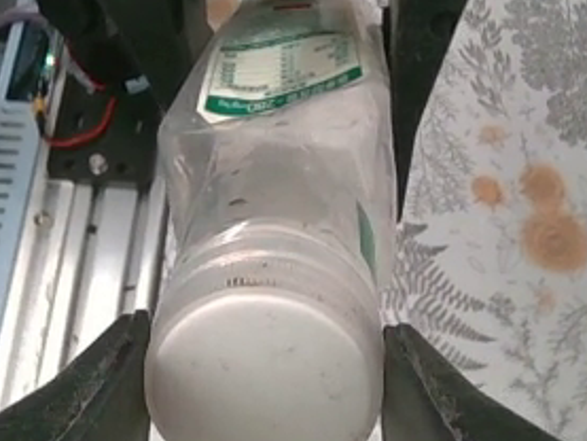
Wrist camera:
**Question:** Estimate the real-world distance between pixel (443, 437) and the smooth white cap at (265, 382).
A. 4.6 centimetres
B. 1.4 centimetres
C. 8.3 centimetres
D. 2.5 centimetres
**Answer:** A

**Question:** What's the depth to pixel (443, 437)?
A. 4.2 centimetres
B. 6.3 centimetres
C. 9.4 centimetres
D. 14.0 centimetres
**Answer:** C

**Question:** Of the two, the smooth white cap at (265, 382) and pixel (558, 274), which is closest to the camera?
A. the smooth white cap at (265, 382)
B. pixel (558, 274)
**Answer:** A

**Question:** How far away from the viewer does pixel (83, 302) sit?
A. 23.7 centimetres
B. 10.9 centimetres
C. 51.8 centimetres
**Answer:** C

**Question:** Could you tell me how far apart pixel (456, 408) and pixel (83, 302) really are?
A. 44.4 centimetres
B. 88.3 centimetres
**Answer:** A

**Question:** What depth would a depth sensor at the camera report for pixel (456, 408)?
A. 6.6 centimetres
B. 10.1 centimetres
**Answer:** B

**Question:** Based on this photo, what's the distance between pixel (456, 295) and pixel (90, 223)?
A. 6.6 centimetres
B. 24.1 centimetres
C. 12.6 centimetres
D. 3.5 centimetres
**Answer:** B

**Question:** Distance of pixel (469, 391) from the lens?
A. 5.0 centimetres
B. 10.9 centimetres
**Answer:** B

